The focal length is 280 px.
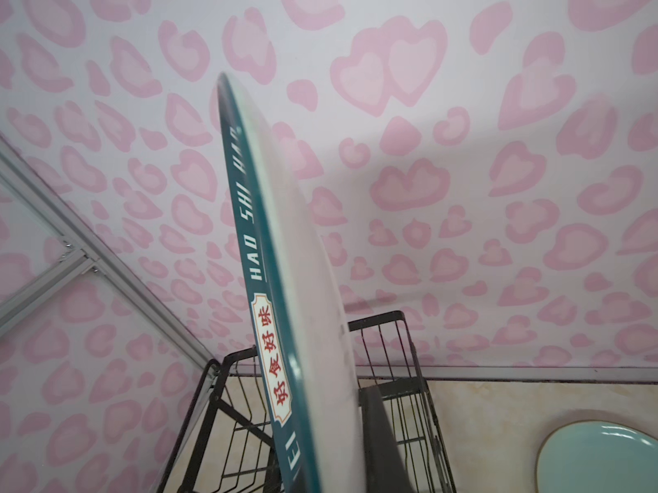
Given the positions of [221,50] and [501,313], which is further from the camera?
[501,313]

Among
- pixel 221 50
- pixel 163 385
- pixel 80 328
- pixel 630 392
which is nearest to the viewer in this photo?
pixel 221 50

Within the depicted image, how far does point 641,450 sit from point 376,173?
1.620ft

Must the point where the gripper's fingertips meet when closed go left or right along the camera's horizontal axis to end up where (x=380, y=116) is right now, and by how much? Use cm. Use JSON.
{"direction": "right", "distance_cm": 5.3}

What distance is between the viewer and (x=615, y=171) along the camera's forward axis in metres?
0.279

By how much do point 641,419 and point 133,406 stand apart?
90.8 cm

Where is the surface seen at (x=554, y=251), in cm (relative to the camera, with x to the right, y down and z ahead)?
(30.4, 0.6, 34.9)

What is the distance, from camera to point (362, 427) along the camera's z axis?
8.0 cm

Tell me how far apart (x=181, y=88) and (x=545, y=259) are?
20.55 inches

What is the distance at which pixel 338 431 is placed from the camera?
68mm

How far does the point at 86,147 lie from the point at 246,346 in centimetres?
47.4

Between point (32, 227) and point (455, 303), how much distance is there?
2.390 feet

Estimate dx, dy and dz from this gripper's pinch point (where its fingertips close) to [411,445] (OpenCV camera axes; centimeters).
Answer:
(13.3, 26.3, 36.2)

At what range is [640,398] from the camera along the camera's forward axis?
0.384m

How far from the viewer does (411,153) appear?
0.330 m

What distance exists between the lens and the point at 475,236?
0.368 metres

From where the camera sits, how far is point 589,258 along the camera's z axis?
1.122 feet

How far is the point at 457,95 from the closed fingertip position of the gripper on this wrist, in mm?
304

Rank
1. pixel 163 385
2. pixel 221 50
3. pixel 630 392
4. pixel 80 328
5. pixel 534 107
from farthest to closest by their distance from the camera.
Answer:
pixel 163 385
pixel 80 328
pixel 630 392
pixel 221 50
pixel 534 107

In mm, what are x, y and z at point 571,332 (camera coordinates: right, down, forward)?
(395, 131, 419)

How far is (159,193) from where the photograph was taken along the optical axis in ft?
1.528

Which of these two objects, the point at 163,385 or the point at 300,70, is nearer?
the point at 300,70

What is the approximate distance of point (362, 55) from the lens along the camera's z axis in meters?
0.287

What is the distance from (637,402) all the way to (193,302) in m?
0.812

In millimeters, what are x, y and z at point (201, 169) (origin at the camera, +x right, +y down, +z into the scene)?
(-186, -106, 420)

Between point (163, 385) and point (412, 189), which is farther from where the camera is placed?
point (163, 385)

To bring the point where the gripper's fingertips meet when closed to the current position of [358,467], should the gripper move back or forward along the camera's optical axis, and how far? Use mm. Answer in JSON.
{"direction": "back", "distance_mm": 26}
